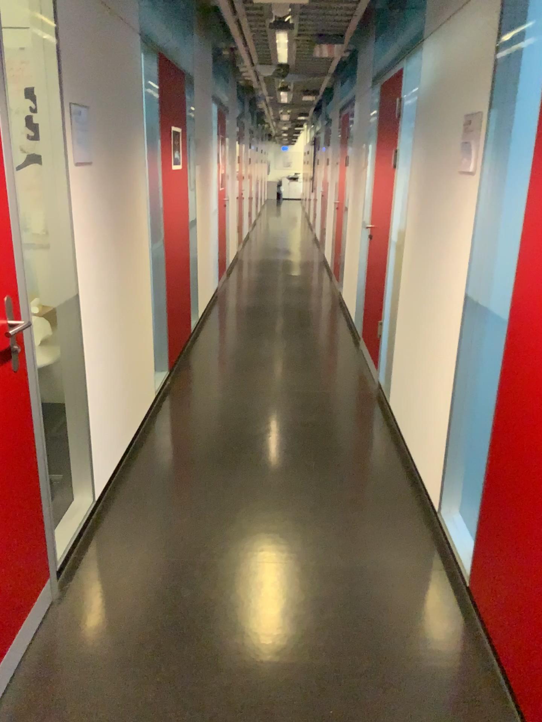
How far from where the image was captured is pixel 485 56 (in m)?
2.13

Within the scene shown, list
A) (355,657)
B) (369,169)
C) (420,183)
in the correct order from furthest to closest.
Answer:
(369,169)
(420,183)
(355,657)

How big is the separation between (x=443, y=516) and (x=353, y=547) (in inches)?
17.6

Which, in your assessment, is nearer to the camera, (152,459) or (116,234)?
(116,234)

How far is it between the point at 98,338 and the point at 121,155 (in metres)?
0.89

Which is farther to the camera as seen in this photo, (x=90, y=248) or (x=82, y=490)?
(x=82, y=490)

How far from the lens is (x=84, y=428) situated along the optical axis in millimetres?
2562

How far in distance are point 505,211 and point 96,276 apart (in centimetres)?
165

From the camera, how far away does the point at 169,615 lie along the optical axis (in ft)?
6.78

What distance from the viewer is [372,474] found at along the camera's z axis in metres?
3.06

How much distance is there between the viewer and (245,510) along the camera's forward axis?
8.87 feet

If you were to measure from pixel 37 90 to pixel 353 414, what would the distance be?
8.16 ft

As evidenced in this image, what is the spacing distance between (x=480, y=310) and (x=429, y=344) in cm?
57

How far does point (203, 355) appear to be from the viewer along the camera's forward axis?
193 inches

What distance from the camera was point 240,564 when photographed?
234cm

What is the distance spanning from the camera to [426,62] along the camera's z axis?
3.01 metres

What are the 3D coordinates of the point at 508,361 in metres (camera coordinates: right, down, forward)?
(0.75, 0.02, 1.87)

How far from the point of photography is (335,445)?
3.35m

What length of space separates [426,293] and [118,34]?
73.8 inches

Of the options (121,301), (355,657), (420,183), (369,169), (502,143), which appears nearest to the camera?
(355,657)

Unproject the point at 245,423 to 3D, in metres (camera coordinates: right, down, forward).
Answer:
(-0.15, 0.42, 3.62)

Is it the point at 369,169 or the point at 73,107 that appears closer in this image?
the point at 73,107

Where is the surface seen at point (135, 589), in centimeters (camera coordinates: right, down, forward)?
(-49, 86, 218)
